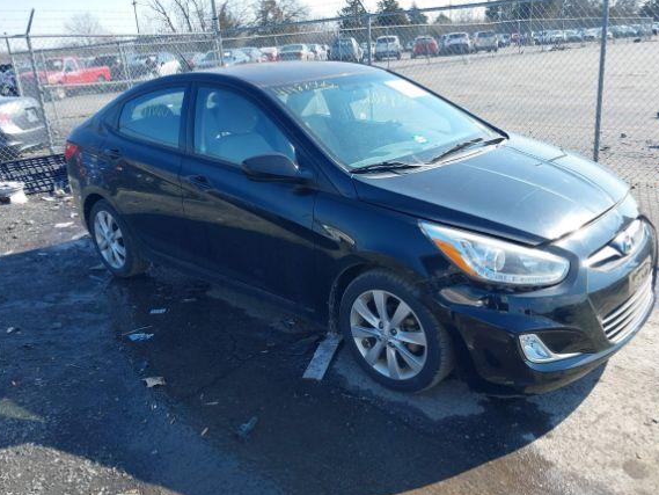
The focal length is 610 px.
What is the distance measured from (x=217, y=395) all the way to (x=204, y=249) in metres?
1.18

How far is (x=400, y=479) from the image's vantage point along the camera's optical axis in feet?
9.38

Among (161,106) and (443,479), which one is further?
(161,106)

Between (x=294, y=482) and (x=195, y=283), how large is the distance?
2.75 m

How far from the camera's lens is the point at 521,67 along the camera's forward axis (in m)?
18.8

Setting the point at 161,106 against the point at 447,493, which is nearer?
the point at 447,493

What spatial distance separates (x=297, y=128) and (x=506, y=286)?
1.60 metres

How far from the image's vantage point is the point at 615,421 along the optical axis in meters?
3.15

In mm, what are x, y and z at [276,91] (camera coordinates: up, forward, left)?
(1015, 3992, 346)

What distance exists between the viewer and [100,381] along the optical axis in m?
3.87

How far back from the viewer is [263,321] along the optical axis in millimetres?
4528

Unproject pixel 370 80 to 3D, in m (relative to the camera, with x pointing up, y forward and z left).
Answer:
(1.24, 4.54, -0.30)

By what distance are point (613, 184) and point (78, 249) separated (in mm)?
5226

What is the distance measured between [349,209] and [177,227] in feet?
5.56

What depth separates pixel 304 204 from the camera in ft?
11.8

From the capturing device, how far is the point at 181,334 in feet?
14.5

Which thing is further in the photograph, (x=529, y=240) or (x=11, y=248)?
(x=11, y=248)

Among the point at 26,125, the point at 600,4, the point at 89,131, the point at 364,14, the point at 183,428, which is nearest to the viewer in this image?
the point at 183,428

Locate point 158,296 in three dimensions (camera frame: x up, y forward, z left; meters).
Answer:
(-0.41, 5.13, 1.43)

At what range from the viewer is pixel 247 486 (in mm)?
2891

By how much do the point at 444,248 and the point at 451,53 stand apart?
43.5 ft

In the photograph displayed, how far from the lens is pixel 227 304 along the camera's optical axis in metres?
4.86

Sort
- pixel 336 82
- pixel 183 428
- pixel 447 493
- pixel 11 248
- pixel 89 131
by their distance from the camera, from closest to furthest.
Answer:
pixel 447 493
pixel 183 428
pixel 336 82
pixel 89 131
pixel 11 248
